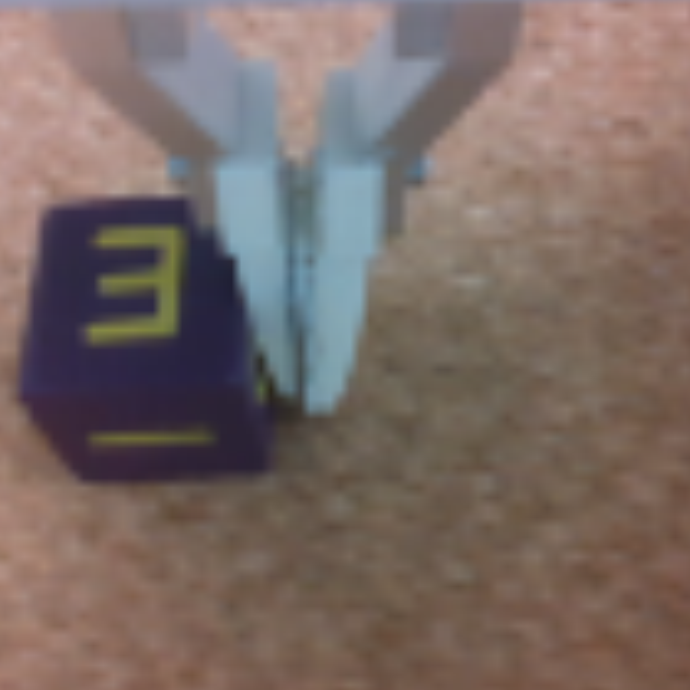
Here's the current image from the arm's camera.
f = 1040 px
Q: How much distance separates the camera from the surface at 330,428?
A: From the viewpoint of this photo, the surface at 330,428 is 18.4 cm away.
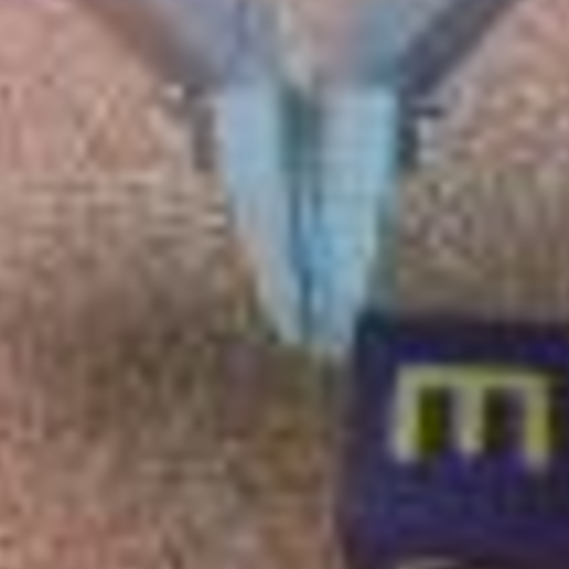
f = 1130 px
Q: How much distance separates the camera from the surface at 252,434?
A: From the viewpoint of this photo, the surface at 252,434 is 19.5 cm away.
